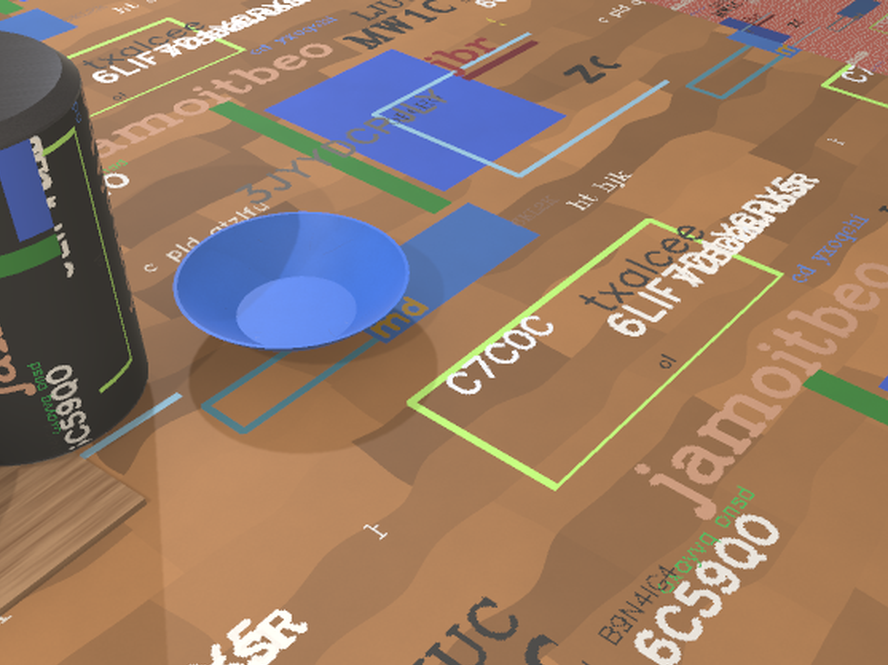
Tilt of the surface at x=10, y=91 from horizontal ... 0°
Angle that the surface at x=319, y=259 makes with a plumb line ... 51°
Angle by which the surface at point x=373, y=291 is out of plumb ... 51°
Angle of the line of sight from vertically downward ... 52°
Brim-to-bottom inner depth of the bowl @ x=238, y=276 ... 1.6 cm
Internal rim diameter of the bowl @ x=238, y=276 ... 7.8 cm
